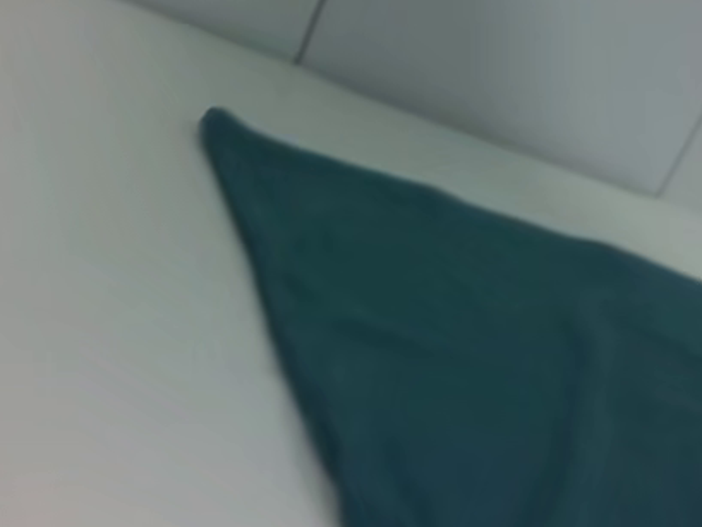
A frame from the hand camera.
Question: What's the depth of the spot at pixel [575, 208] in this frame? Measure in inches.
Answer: Maybe 35.1 in.

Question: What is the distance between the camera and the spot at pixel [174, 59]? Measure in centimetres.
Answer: 80.0 cm from the camera.

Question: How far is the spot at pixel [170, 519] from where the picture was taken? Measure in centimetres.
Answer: Looks like 30.9 cm.

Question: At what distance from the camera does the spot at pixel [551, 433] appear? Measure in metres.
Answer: Estimated at 0.468 m.

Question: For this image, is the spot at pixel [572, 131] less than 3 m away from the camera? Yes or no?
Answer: yes

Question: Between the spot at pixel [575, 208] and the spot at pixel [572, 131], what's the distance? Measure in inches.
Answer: My estimate is 6.4 in.

